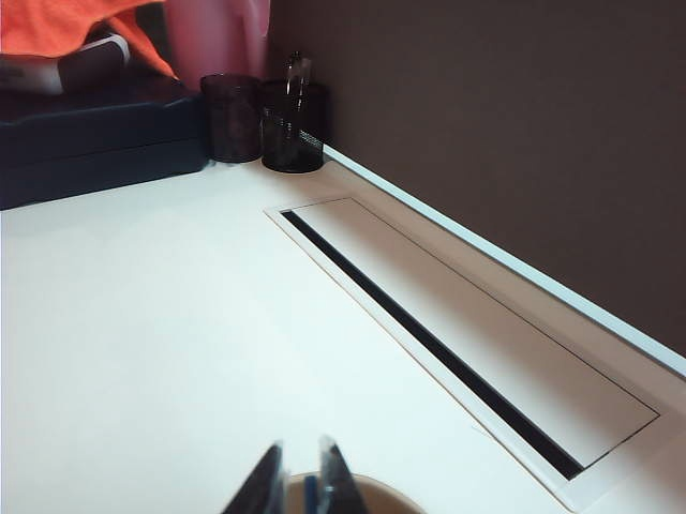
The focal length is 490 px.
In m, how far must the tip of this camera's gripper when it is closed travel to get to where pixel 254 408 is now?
0.215

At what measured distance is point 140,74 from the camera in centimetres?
65.2

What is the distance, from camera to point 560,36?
350 millimetres

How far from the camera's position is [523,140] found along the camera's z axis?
0.400m

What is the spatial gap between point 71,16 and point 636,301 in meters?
0.613

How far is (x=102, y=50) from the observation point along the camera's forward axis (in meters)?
0.579

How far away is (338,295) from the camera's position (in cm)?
40.6

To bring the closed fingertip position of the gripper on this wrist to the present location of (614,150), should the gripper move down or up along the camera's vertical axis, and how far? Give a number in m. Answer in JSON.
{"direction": "up", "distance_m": 0.110}

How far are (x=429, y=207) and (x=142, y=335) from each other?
0.327 metres

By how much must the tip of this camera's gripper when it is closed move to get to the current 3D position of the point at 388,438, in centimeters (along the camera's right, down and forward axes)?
(3.2, 6.9, 18.8)

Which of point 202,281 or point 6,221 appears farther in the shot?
point 6,221

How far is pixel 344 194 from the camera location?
585mm

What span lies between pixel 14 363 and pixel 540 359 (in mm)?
357

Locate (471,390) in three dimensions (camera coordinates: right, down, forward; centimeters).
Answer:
(8.0, 8.9, 32.1)

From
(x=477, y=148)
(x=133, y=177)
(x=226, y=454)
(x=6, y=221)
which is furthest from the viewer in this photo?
(x=133, y=177)

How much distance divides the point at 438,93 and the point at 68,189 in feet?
1.303

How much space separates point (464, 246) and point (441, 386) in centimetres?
19.8

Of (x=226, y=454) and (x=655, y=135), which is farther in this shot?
(x=655, y=135)

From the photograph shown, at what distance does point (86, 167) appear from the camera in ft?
1.717

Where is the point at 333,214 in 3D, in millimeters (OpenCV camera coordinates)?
(-17, -45, 534)

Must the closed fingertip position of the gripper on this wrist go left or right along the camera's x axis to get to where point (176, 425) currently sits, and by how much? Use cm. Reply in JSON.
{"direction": "left", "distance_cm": 9.1}

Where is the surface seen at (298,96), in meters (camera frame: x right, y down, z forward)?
(-0.062, -0.194, 0.597)

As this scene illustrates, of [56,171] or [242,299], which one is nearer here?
[242,299]

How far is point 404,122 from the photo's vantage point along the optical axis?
0.522 m

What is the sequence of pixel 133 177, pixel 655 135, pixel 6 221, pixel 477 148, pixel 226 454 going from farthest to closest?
1. pixel 133 177
2. pixel 6 221
3. pixel 477 148
4. pixel 655 135
5. pixel 226 454

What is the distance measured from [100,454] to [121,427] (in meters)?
0.018

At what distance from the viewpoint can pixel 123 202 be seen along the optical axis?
53.0 centimetres
